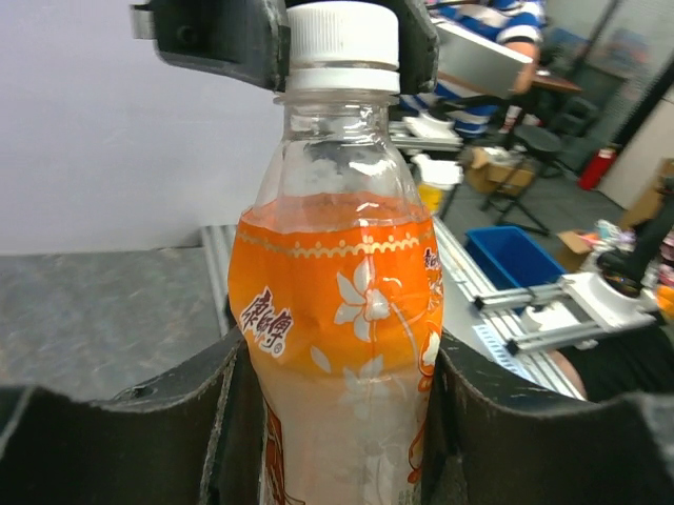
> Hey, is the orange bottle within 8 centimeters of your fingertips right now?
Yes.
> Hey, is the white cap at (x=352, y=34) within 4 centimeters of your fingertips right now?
No.
